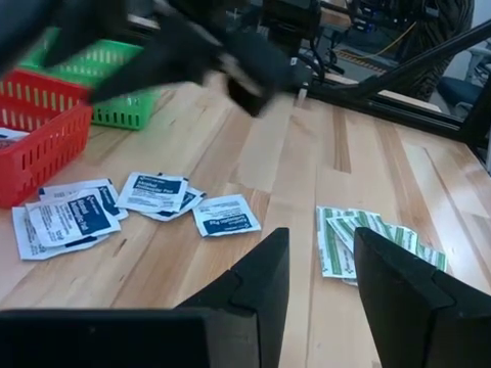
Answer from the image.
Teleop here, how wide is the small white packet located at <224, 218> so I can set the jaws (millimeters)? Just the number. 47
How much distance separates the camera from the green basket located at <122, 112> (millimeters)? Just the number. 332
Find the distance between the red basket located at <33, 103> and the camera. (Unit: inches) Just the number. 11.2
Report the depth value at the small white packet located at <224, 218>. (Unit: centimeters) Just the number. 27.7
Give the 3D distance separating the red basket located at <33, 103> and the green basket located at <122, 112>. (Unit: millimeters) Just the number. 72
